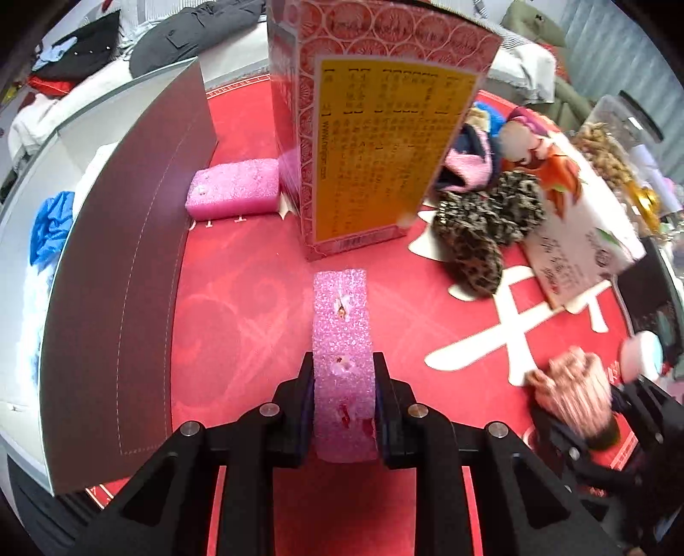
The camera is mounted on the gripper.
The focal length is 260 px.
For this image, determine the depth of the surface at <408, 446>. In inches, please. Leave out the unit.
2.6
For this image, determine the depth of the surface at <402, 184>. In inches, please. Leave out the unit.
5.2
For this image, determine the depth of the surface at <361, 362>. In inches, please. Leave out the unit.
3.4
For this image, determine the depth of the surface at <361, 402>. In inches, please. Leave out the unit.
3.3
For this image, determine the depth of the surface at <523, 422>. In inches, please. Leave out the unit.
5.7
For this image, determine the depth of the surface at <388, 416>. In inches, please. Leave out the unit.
3.0
